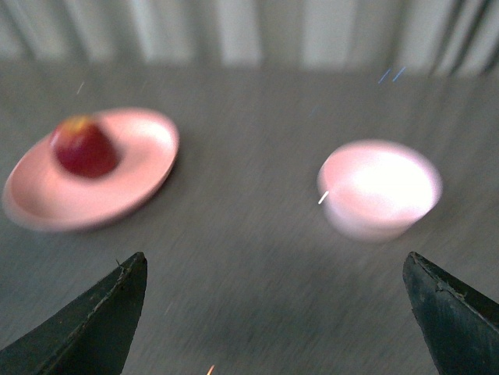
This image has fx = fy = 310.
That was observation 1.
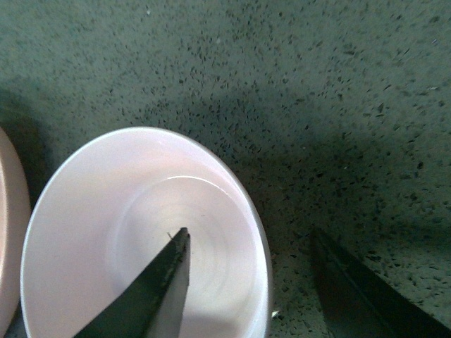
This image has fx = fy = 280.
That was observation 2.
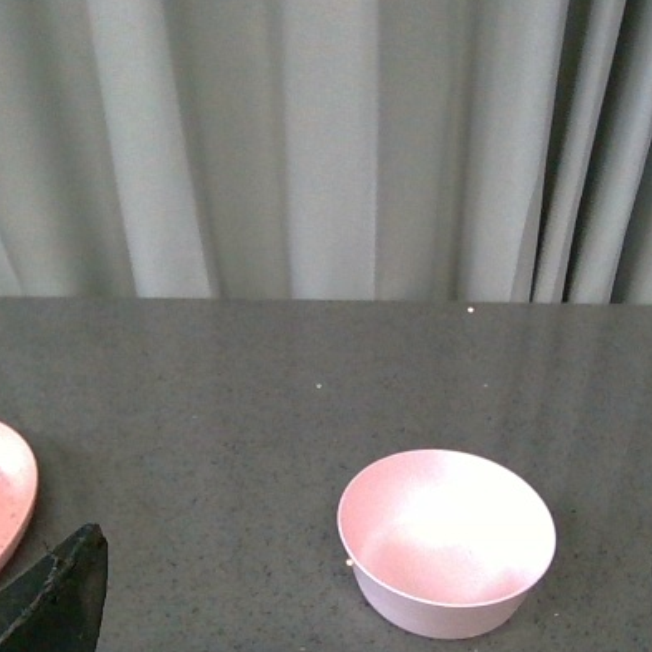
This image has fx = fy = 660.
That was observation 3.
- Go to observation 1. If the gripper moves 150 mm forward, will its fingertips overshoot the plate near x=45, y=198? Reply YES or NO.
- NO.
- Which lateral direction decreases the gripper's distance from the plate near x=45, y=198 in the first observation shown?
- Left.
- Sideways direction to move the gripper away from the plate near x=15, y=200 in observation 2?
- Right.
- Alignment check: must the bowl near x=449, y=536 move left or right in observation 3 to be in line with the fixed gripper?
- Left.
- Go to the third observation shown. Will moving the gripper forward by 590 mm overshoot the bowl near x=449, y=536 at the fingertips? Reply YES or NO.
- YES.
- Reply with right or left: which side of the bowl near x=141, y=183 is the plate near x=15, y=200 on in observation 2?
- Left.
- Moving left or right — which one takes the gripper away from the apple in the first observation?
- Right.
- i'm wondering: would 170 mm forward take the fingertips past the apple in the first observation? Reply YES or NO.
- NO.
